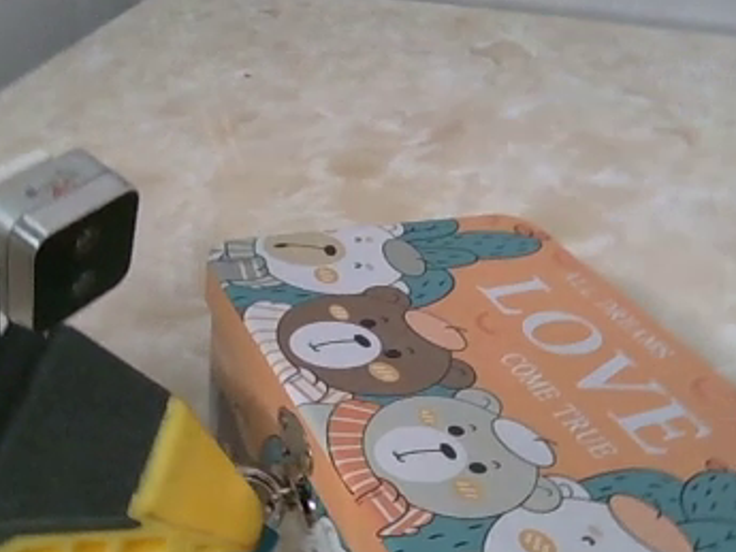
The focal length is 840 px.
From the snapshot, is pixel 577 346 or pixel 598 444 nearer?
pixel 598 444

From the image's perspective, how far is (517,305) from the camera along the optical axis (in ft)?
0.89

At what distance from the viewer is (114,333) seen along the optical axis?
16.73 inches

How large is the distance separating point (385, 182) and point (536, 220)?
0.311ft

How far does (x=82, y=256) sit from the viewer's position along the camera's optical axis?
24.9 cm

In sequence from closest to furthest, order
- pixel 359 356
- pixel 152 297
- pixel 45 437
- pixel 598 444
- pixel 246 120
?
pixel 45 437 < pixel 598 444 < pixel 359 356 < pixel 152 297 < pixel 246 120

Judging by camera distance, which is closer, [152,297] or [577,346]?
[577,346]

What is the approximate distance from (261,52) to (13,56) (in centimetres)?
26.3

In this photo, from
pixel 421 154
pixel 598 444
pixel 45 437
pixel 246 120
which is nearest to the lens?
pixel 45 437

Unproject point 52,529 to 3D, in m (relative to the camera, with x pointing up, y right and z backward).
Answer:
(-0.053, -0.066, -0.171)

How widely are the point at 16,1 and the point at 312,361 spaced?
661mm

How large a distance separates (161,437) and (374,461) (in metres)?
0.05

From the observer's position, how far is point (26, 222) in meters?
0.23

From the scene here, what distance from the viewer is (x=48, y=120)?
0.63 metres

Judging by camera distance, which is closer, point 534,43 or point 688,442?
point 688,442

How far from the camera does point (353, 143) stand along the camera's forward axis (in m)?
0.52

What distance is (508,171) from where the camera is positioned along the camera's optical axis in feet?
1.55

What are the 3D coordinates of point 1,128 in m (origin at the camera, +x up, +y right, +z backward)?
(0.108, -0.272, -0.635)

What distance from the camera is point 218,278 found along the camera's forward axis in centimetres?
26.1

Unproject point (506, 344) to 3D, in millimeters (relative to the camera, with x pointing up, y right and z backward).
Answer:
(-21, 42, -251)

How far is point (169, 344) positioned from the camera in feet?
1.35

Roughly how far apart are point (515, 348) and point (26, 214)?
14.3 cm

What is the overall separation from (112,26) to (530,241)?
1.830ft
